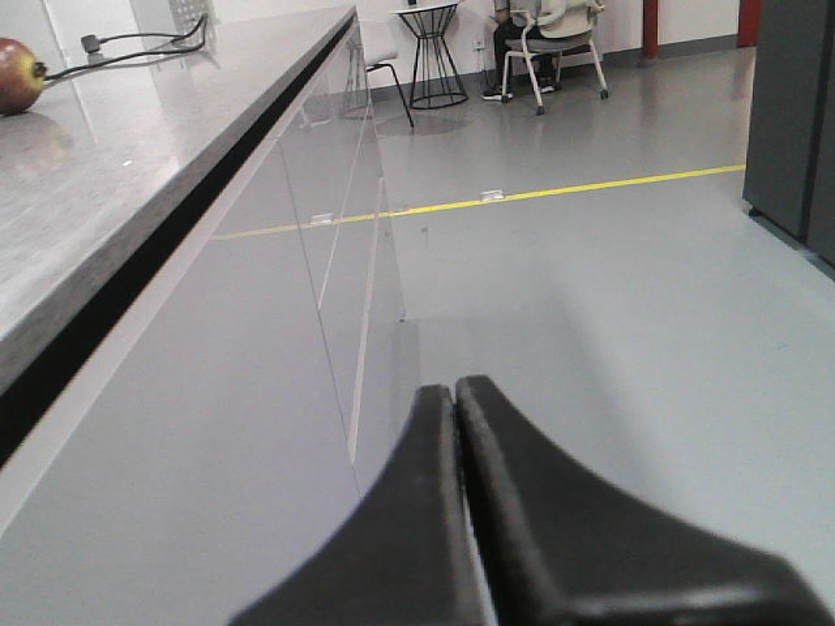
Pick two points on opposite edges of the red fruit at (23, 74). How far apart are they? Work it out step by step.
Real size ≈ 6.9 cm
Edge pixels: (23, 44), (23, 110)
Apparent size = 110 - 44 = 66 px
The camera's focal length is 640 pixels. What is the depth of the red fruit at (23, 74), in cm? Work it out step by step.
Depth = focal length * real size / apparent size = 640 * 6.9 / 66 = 66.9 cm
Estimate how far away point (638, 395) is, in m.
1.510
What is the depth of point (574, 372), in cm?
162.3
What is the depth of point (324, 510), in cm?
67.8
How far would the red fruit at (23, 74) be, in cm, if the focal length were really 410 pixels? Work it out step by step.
Depth = focal length * real size / apparent size = 410 * 6.9 / 66 = 42.9 cm
